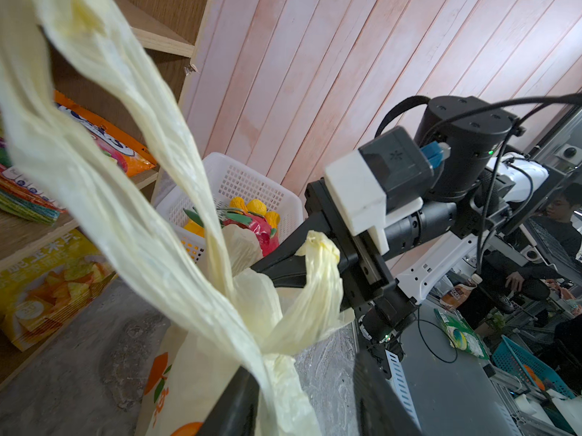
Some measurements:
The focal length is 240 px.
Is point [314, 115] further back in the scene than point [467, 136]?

Yes

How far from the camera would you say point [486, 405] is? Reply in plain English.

Approximately 58.6cm.

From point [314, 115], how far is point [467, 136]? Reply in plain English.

It comes to 58.1cm.

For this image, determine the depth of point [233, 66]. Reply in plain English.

It's about 66.3cm away.

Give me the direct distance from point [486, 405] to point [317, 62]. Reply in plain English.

About 94.1cm.

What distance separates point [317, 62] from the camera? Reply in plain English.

That's 64.3cm.

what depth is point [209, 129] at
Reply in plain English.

The camera is 73.6cm from point [209, 129].

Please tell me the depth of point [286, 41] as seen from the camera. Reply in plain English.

Estimated at 63.1cm.

